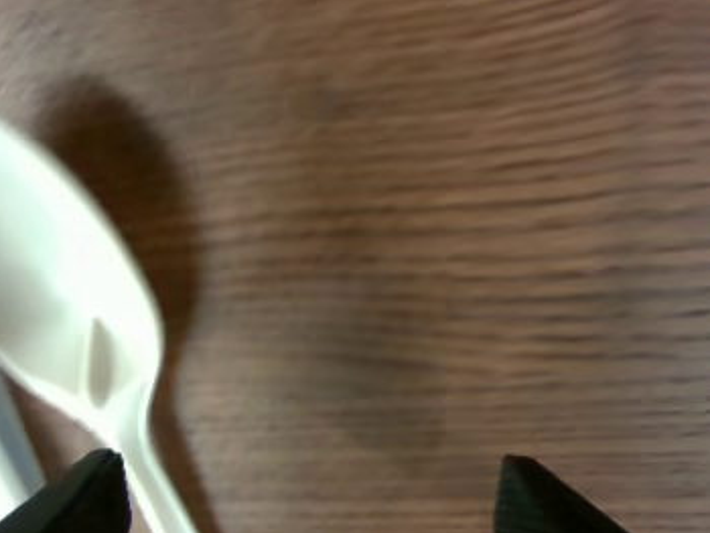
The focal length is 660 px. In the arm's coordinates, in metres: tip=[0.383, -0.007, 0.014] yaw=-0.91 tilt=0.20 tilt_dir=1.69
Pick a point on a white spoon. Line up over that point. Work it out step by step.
White spoon: at (29, 262)
Where the gripper would land: (334, 391)
Error right in the image ≈ -0.054 m
Error up in the image ≈ 0.022 m
Image right, in the arm's axes = (cos(yaw), sin(yaw)) = (cos(-0.91), sin(-0.91)) = (0.614, -0.790)
Image up, in the arm's axes = (-sin(yaw), cos(yaw)) = (0.790, 0.614)
Move = error right × image right + error up × image up = -0.054 × (0.614, -0.790) + 0.022 × (0.790, 0.614) = (-0.016, 0.056) m
Goal = tip + move = (0.383, -0.007) + (-0.016, 0.056) = (0.367, 0.049) m
Length of the move = √((-0.016)² + 0.056²) = 0.058 m
Lined up already (within 0.02 m)? 0.058 ≥ 0.02, so no
